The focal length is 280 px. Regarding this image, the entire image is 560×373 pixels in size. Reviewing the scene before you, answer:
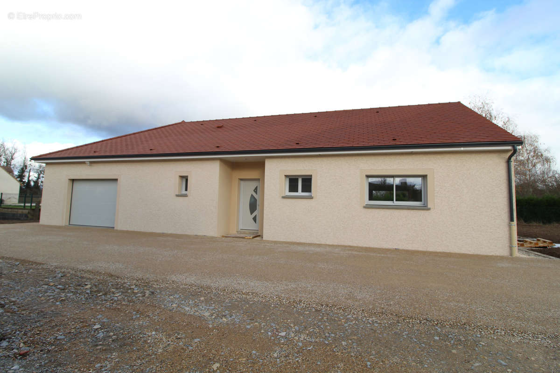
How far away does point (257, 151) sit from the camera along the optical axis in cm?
930

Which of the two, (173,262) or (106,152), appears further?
(106,152)

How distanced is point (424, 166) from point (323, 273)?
4.98 metres

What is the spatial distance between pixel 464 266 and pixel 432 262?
1.98 ft

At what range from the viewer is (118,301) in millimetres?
3414

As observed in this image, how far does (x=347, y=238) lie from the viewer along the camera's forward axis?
8.36 m

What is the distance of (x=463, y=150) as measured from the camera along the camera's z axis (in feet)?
24.8

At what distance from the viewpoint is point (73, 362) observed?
214 centimetres

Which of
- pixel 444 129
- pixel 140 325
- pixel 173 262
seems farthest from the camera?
pixel 444 129

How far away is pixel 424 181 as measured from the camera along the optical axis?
8.00m

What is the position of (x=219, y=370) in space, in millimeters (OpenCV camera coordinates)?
(-452, 1382, 2064)

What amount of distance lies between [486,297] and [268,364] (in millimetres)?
3368

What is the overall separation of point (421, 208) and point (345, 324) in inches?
235

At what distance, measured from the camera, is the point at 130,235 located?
9.27 m

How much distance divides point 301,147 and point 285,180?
1225mm

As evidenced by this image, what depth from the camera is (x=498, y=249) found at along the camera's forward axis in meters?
7.27

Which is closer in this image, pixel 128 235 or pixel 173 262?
pixel 173 262

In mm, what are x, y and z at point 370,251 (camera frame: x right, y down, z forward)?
(2429, 1751, 7418)

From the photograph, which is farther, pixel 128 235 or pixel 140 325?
pixel 128 235

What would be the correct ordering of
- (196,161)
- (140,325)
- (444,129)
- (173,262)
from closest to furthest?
(140,325), (173,262), (444,129), (196,161)

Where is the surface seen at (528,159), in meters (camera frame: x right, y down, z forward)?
(21.38, -2.35, 23.77)

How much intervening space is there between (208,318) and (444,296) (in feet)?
10.3

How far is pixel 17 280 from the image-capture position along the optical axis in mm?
4082
